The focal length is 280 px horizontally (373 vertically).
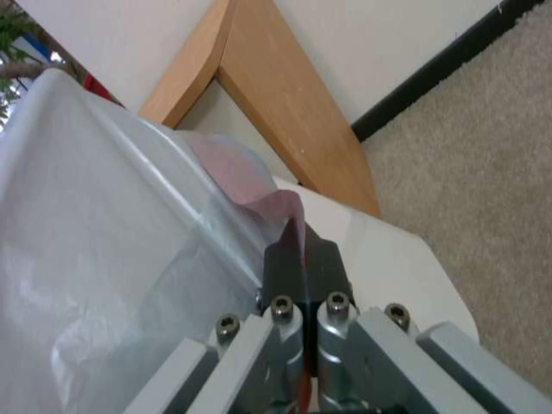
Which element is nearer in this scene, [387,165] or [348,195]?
[348,195]

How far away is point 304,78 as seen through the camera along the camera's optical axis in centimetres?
53.4

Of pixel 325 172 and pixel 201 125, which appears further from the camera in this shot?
pixel 325 172

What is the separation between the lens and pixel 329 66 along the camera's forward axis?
2.163ft

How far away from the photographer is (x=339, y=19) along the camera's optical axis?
60.2 cm

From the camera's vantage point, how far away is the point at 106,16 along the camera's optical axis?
59.8 centimetres

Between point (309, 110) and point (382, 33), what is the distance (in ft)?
0.909

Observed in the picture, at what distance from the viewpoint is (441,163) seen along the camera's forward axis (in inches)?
23.46

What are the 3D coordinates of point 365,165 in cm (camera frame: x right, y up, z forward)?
(21.6, 7.8, 68.9)

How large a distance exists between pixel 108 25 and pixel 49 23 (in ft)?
0.431

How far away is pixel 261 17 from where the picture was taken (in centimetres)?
45.8

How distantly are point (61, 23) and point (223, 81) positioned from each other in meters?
0.555

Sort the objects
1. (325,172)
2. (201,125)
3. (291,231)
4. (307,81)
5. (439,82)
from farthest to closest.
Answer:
(439,82), (307,81), (325,172), (201,125), (291,231)

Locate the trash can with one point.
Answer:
(397,252)

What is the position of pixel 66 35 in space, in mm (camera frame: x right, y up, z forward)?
(-471, 288, 622)

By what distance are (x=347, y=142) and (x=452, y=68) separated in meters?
0.303

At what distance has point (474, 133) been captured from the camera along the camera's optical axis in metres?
0.576

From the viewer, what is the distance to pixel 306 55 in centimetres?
61.4
